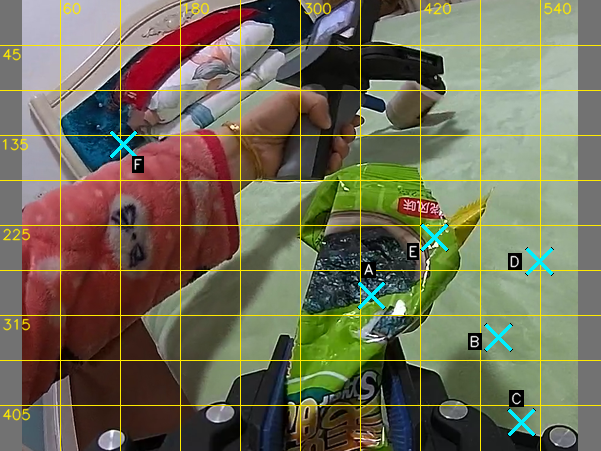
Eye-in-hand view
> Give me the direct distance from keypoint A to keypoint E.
0.03 m
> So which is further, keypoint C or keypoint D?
keypoint D
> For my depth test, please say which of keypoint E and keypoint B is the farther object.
keypoint B
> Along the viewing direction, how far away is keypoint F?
1.65 m
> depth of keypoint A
0.10 m
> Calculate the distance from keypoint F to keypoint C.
1.89 m
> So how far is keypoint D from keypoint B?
0.06 m
